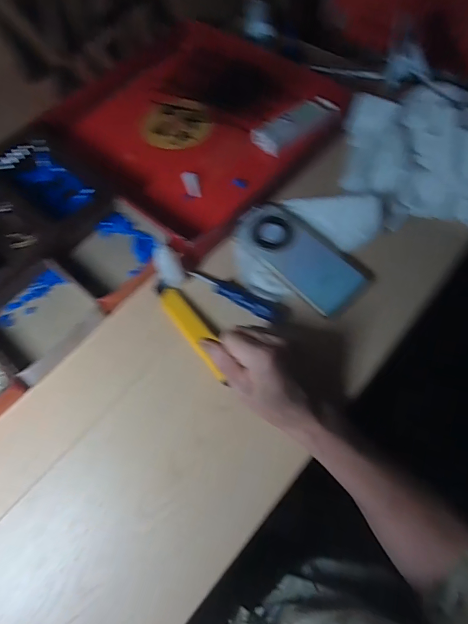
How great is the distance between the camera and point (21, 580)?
36.0cm

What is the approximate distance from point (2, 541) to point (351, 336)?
0.41 metres

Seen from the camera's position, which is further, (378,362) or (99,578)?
(378,362)

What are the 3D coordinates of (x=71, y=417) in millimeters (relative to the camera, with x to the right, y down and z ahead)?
(-175, 114, 425)

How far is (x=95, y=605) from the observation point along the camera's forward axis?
1.163 feet

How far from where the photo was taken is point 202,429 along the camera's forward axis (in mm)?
419

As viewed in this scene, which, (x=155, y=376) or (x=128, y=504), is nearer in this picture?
(x=128, y=504)

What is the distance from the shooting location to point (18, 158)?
0.56 metres

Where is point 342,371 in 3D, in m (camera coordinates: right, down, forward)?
(0.118, 0.065, 0.428)

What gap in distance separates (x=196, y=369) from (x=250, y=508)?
0.15m

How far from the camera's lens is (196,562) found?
0.37 m

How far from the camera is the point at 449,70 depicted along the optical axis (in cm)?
68.5

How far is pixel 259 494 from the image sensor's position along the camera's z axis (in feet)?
1.28

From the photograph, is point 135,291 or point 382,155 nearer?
point 135,291

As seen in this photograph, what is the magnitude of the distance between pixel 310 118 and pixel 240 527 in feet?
1.78

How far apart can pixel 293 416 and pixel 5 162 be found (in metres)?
0.52

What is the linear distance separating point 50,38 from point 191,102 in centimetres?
20.7

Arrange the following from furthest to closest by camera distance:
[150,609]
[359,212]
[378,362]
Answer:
1. [359,212]
2. [378,362]
3. [150,609]

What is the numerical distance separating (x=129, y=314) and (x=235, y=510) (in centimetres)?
24.2

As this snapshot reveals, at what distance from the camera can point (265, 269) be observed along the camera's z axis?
19.15 inches

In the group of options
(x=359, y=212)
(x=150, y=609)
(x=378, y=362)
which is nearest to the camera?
(x=150, y=609)

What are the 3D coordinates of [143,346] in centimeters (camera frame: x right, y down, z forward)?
(-10.4, 4.0, 45.3)

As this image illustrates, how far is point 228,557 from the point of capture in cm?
36.8
